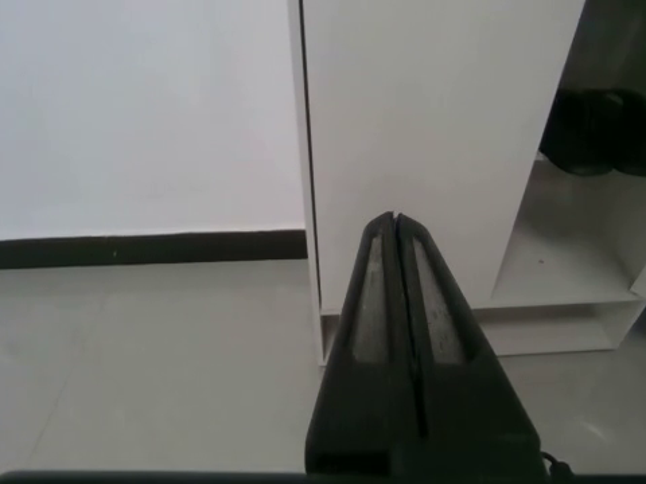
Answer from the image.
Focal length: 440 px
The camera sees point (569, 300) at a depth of 584mm.
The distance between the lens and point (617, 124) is 512mm.
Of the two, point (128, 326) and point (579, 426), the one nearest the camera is point (579, 426).
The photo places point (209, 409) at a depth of 638mm.
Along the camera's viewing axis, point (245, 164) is 722mm out.
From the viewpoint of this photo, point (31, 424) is 640mm away.
